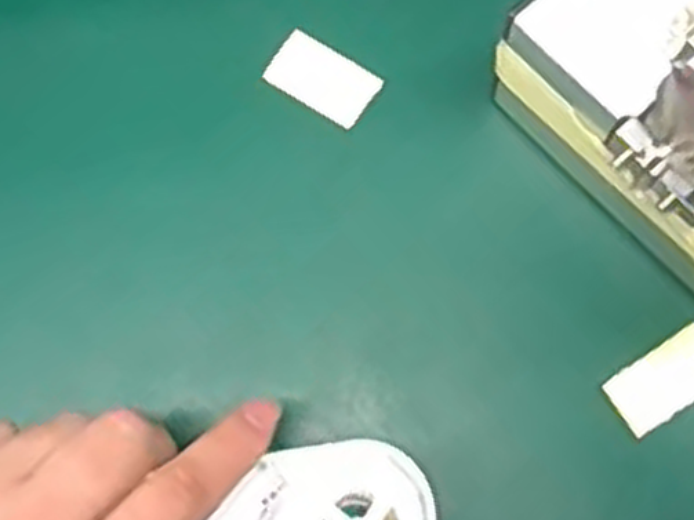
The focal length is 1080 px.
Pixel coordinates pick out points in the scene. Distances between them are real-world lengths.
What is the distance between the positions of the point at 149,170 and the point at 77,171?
31 mm

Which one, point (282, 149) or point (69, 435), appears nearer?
point (69, 435)

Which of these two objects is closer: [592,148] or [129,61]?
[592,148]

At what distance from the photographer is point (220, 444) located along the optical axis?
0.34 metres

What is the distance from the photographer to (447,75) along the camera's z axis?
15.97 inches

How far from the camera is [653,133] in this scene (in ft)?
1.05

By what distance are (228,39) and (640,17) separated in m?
0.16

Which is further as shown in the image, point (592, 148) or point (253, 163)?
point (253, 163)

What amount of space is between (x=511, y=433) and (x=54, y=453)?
15.5 cm

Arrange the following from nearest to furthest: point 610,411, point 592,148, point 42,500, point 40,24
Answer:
point 42,500
point 592,148
point 610,411
point 40,24

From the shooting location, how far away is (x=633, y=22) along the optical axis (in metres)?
0.33

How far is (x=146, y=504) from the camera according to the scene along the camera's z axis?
319 mm

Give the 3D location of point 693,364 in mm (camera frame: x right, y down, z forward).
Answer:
(121, 36, 382)

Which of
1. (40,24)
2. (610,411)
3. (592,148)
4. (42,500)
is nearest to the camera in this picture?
(42,500)

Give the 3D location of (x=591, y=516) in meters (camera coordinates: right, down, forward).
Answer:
(0.083, 0.086, 0.379)

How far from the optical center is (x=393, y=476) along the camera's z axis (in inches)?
14.20

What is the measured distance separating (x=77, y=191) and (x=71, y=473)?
0.14 metres

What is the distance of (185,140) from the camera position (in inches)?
16.44

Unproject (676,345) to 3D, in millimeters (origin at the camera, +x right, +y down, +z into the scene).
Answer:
(116, 29, 384)

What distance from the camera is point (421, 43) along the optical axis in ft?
1.34

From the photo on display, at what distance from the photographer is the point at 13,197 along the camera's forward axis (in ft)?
1.43

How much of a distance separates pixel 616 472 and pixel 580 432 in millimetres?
17

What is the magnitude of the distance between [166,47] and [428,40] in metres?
0.10
